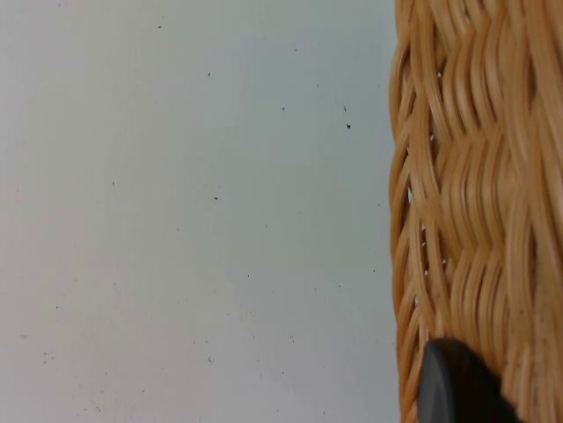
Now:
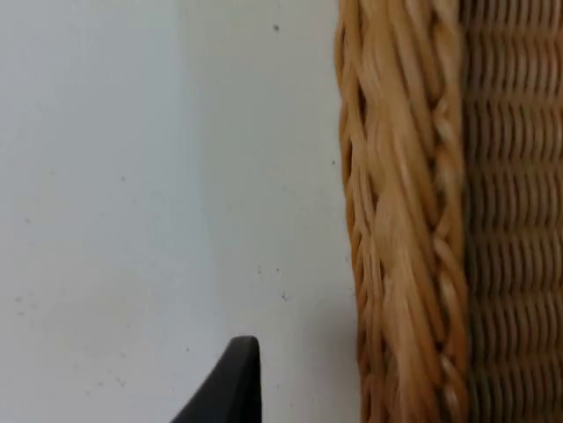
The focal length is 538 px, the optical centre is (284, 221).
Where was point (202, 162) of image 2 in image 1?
[163, 274]
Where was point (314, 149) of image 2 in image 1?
[234, 267]
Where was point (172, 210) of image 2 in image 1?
[142, 303]
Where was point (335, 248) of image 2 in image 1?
[245, 329]
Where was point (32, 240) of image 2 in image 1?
[58, 319]
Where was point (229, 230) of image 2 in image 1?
[176, 316]
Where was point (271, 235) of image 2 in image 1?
[203, 320]
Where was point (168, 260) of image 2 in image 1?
[137, 334]
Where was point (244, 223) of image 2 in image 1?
[186, 312]
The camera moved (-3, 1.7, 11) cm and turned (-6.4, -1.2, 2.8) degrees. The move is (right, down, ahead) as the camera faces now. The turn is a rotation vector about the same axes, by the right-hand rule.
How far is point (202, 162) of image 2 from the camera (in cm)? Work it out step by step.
Same point in image 1: (163, 274)
Lens distortion: small
With the camera's turn undone = (163, 274) rotated by (6.4, 1.2, -2.8) degrees = (177, 219)
Shift in y = 219 - 162 = 57 px
Pixels from centre = 219 - 221 = -2 px
Depth = (focal length * move down - pixels from centre * move ahead) / shift = (538 * 1.7 - (-2) * 11) / 57 = (914.6 - (-22)) / 57 = 936.6 / 57 = 16.4 cm
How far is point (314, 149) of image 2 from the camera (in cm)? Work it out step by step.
Same point in image 1: (234, 267)
Lens distortion: small
With the camera's turn undone = (234, 267) rotated by (6.4, 1.2, -2.8) degrees = (246, 209)
Shift in x = 246 - 314 = -68 px
Pixels from centre = 246 - 284 = -38 px
Depth = (focal length * move right - pixels from centre * move ahead) / shift = (538 * (-3) - (-38) * 11) / (-68) = (-1614 - (-418)) / (-68) = -1196 / (-68) = 17.6 cm
